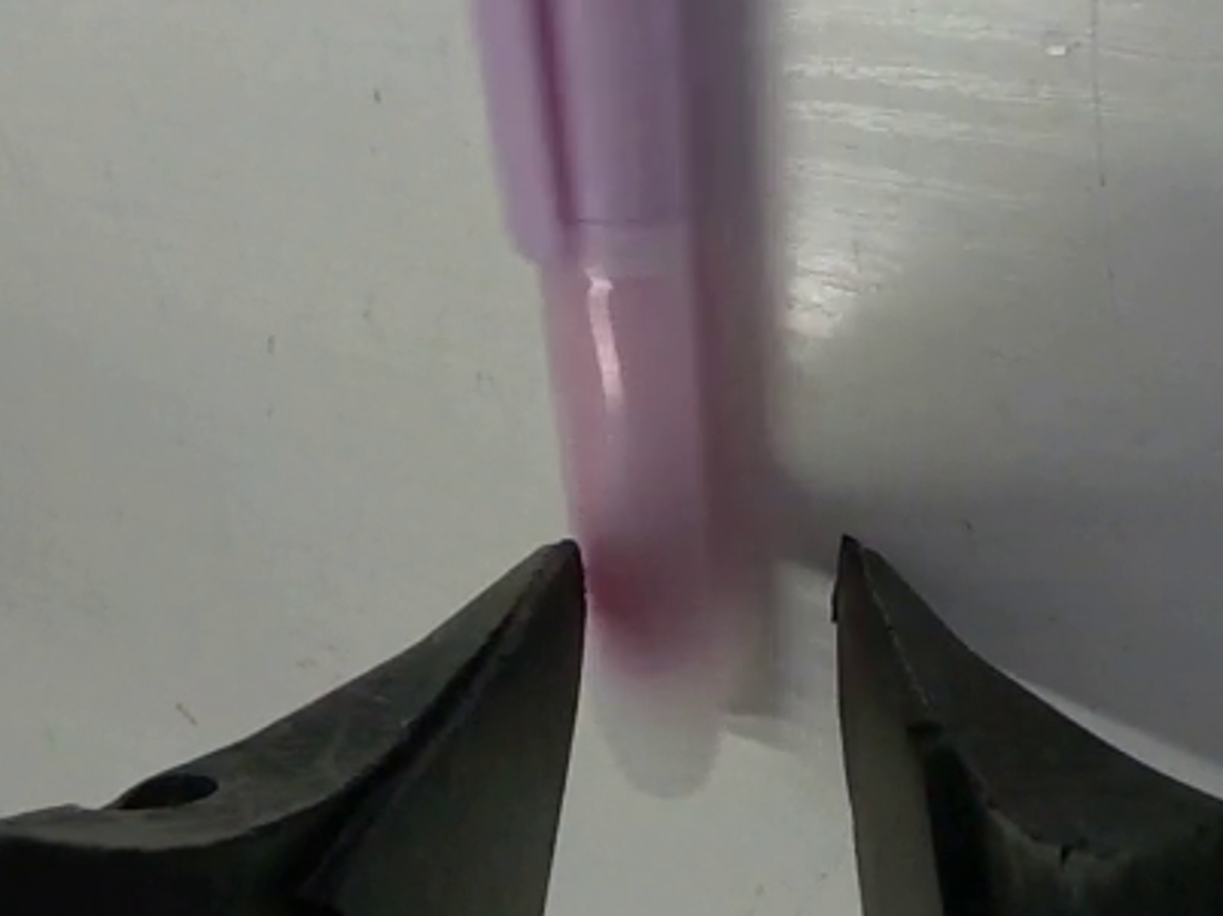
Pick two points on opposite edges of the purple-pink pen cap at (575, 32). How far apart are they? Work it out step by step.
True span ≈ 2.2 cm
Edges: (478, 40), (679, 24)
Span in the image = √((679 - 478)² + (40 - 24)²) = 202 px
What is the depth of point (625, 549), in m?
0.147
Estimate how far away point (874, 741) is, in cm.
11.0
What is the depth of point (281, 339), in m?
0.182
